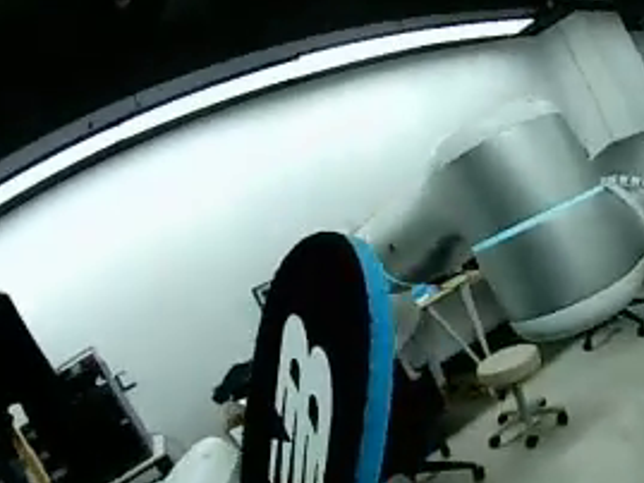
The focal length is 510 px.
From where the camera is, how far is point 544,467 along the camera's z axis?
1.936 metres

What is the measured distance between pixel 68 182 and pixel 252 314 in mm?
1526

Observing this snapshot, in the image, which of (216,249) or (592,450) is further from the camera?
(216,249)

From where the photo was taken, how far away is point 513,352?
2.380m

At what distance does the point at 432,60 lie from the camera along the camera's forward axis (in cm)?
408.9

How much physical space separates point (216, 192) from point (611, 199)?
3.122 metres

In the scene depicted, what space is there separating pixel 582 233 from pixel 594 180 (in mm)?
53

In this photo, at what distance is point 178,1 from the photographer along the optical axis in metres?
2.748

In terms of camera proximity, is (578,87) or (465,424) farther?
(578,87)

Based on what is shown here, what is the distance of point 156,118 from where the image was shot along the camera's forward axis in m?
3.023

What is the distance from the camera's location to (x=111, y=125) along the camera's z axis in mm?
2795

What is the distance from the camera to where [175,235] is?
124.86 inches

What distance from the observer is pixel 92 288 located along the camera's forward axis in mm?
2936

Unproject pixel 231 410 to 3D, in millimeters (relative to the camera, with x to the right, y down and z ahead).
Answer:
(-587, 1052, 3043)

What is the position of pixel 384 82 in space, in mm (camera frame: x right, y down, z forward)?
(473, -1291, 3896)

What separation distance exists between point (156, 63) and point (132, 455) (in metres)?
2.357

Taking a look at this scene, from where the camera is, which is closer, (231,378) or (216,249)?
(231,378)
